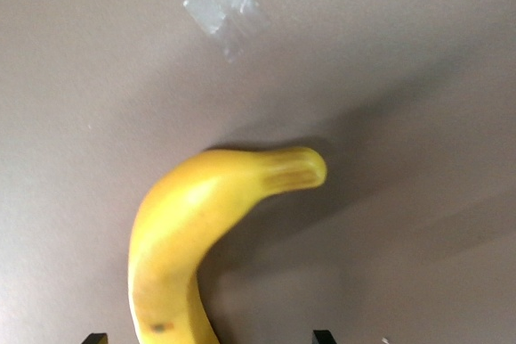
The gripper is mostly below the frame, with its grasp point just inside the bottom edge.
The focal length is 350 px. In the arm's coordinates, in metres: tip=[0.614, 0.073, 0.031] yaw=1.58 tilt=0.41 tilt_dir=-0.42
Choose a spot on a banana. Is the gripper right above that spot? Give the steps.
Banana: pixel (191, 286)
Going straight down, the gripper lands at: (227, 286)
Gap right in the picture ≈ -0.013 m
Gap up in the picture ≈ 0.019 m
Picture right, in the arm's axes = (cos(yaw), sin(yaw)) = (cos(1.58), sin(1.58)) = (-0.009, 1.000)
Picture up, in the arm's axes = (-sin(yaw), cos(yaw)) = (-1.000, -0.009)
Move = gap right × picture right + gap up × picture up = -0.013 × (-0.009, 1.000) + 0.019 × (-1.000, -0.009) = (-0.019, -0.013) m
Target = tip + move = (0.614, 0.073) + (-0.019, -0.013) = (0.595, 0.060) m
Distance to move = √((-0.019)² + (-0.013)²) = 0.023 m
Lined up (within 0.02 m)? 0.023 ≥ 0.02, so no
